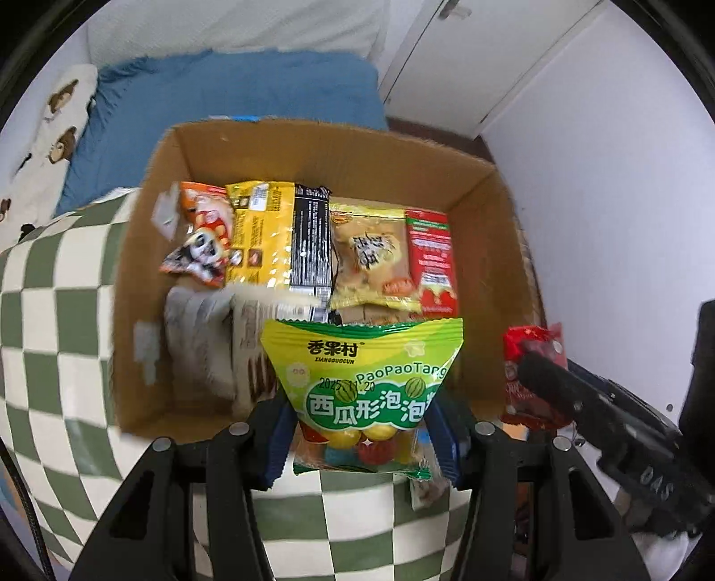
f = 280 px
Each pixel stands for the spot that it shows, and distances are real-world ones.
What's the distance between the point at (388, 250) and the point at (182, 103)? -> roughly 100.0 cm
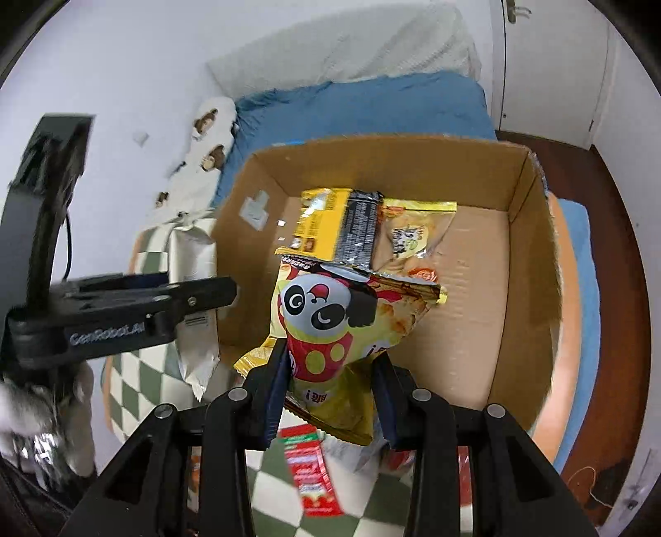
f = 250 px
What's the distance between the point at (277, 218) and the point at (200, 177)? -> roughly 94.1 cm
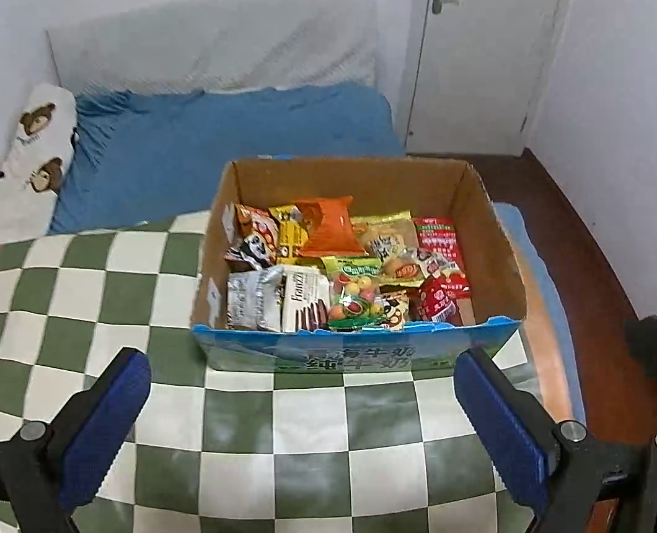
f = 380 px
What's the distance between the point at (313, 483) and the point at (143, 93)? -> roughly 169.9 cm
